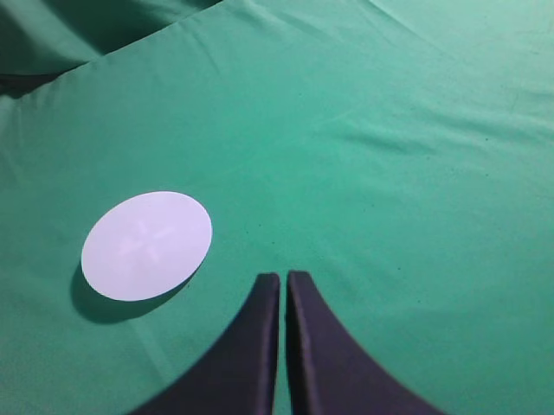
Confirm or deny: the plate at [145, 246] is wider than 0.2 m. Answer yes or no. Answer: No.
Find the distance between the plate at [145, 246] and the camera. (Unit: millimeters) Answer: 387 mm.
